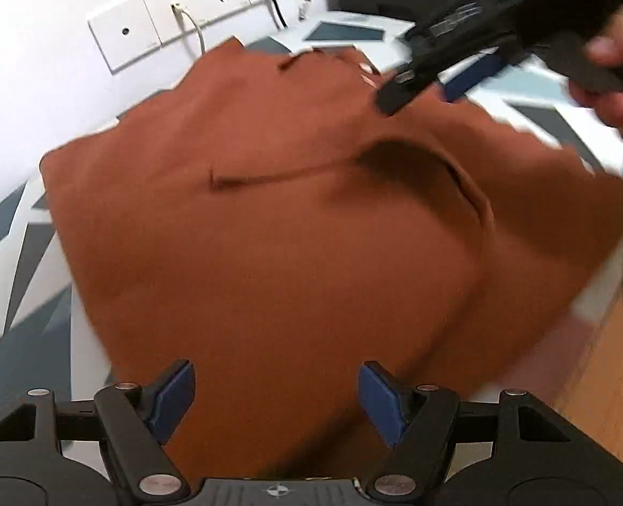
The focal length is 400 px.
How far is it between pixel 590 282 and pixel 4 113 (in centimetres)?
65.1

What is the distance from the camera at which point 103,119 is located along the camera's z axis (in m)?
0.516

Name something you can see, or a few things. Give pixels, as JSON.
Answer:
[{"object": "rust-brown garment", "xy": [275, 240]}]

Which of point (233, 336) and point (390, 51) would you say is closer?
point (233, 336)

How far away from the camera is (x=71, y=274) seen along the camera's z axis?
309 millimetres

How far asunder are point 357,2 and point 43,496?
78.4 cm

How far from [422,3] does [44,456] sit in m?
0.716

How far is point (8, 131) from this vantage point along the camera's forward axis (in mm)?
424

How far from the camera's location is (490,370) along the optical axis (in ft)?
0.656

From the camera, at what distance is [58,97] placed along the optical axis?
45.6 centimetres

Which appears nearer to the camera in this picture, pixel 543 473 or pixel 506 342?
pixel 543 473

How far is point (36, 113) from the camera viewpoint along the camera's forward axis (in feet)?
1.454

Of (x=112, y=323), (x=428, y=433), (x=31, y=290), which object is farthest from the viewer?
(x=31, y=290)

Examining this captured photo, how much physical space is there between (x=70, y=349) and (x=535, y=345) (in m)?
0.309

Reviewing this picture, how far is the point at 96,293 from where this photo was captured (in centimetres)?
26.6

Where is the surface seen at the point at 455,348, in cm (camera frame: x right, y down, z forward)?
(8.0, 5.1, 21.0)

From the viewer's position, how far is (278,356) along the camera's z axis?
0.214m

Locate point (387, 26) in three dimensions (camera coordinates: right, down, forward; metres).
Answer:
(0.129, -0.366, 0.578)
